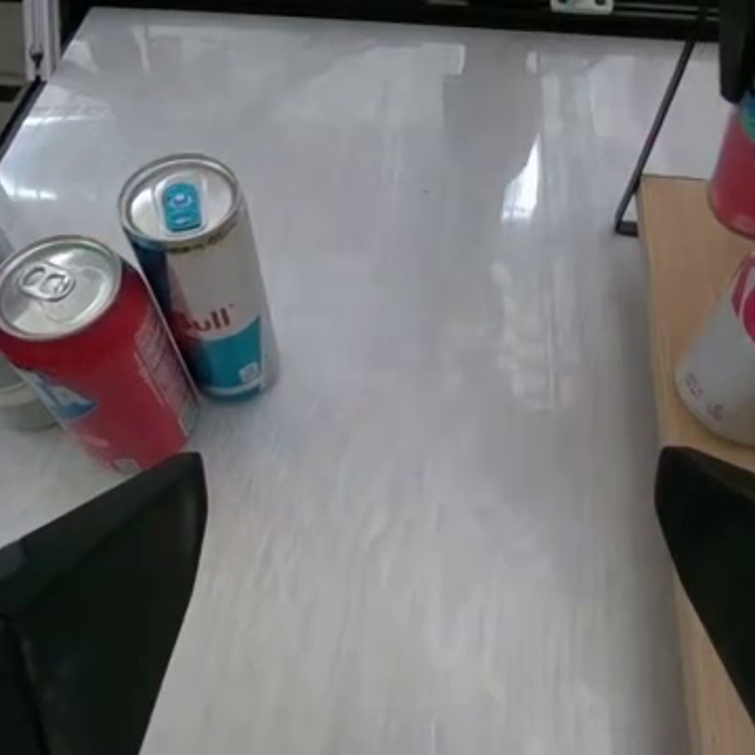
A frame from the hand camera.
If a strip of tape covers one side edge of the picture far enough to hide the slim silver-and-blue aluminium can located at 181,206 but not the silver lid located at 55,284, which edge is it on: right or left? right
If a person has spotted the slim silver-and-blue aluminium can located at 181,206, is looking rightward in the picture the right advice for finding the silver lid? no
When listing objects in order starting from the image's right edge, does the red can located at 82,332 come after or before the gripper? after
